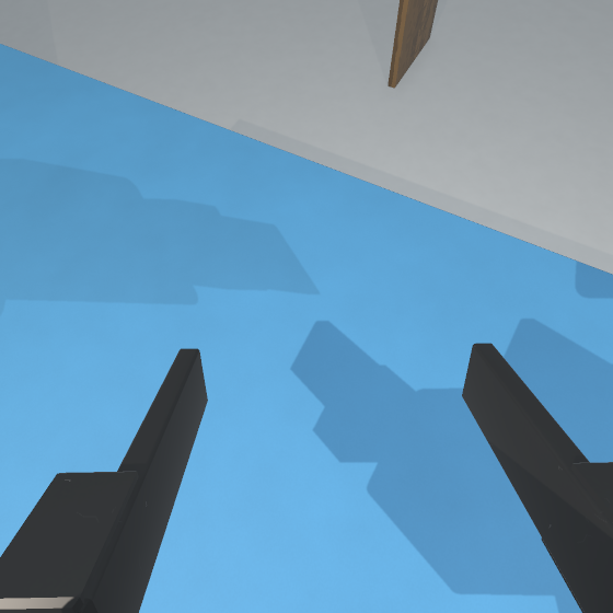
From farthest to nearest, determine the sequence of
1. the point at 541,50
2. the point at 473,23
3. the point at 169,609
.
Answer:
the point at 473,23
the point at 541,50
the point at 169,609

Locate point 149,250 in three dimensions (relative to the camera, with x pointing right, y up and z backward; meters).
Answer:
(-0.092, 0.033, -0.224)

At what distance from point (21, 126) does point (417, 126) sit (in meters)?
1.486

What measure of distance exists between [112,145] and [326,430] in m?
0.238

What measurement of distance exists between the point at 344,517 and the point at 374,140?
59.86 inches

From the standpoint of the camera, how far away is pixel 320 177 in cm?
24.1

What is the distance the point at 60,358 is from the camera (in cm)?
19.8

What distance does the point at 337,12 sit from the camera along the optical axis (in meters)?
1.859

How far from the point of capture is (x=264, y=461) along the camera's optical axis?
0.560 ft

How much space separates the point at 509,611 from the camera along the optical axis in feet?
0.470

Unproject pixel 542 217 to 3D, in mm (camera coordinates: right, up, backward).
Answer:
(784, 296, -1277)

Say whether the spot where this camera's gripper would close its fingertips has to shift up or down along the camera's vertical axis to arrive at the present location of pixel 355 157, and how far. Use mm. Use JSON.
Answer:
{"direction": "up", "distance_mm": 583}

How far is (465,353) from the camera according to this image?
18.7 cm

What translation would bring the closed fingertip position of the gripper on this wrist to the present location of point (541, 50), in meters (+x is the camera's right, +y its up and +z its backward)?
(0.996, 1.117, -1.515)

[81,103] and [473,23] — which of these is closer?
[81,103]

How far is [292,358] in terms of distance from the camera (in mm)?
191

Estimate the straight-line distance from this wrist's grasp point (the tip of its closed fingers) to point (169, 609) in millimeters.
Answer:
116

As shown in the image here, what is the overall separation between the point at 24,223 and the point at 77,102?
11.2 centimetres

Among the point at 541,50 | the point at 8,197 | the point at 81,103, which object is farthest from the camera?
the point at 541,50

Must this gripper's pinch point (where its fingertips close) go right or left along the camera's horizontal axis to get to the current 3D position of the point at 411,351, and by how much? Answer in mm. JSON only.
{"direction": "right", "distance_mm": 41}

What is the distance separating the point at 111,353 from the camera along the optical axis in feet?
0.649

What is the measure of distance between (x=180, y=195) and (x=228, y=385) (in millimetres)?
128

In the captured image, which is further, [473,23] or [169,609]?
[473,23]

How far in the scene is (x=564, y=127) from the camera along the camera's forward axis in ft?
4.746

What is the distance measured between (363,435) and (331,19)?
219.8 cm

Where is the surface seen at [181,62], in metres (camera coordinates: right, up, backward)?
(-0.573, 1.113, -1.758)

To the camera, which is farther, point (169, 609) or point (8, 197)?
point (8, 197)
